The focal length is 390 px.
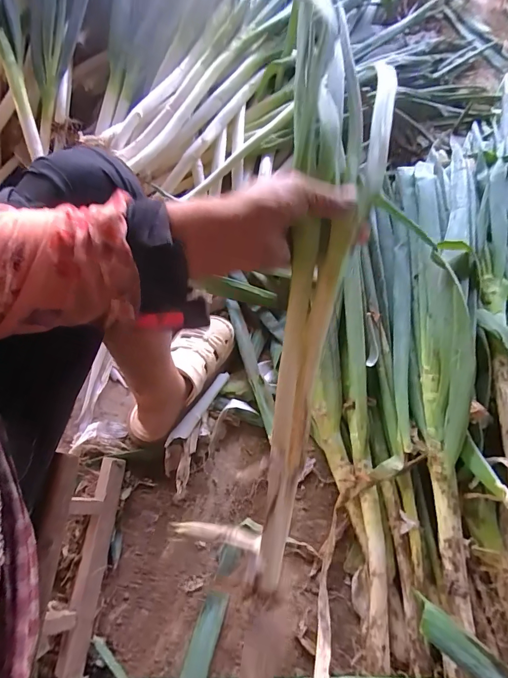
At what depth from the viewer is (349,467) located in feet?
2.094

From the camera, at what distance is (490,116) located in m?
0.931

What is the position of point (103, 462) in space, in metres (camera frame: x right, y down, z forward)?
(-0.245, 0.197, 0.616)

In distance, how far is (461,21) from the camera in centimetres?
113.4

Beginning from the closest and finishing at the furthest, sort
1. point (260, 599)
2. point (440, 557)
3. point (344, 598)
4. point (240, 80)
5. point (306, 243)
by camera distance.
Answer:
1. point (306, 243)
2. point (260, 599)
3. point (440, 557)
4. point (344, 598)
5. point (240, 80)

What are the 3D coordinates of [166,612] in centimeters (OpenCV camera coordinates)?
(-13.3, 40.5, 59.2)

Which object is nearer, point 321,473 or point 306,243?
point 306,243

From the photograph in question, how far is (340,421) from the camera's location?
2.216 feet

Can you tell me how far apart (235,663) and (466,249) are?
70.0cm

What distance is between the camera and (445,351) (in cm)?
59.2

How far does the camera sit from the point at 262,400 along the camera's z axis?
68.0cm

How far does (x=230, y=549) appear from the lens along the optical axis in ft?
2.049

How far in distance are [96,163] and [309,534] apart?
0.605m

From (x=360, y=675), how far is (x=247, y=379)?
1.401ft

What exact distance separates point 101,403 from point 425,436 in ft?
1.743

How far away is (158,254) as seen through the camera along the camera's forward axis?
0.260m

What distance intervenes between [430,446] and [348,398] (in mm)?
132

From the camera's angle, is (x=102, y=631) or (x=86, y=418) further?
(x=86, y=418)

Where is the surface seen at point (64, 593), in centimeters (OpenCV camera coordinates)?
(-28.4, 37.6, 57.6)

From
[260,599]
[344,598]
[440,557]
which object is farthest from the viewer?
[344,598]

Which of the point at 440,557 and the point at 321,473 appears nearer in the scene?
the point at 440,557

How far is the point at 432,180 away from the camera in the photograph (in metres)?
0.710

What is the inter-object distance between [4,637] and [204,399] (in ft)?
1.376
